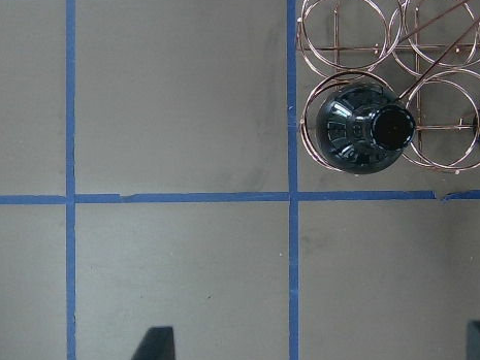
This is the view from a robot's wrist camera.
Estimate depth: the bottle located at 365,127. (in metres) No need to be exact. -> 0.28 m.
Left of the end effector or right of it, where's the bottle located at 365,127? -> Right.
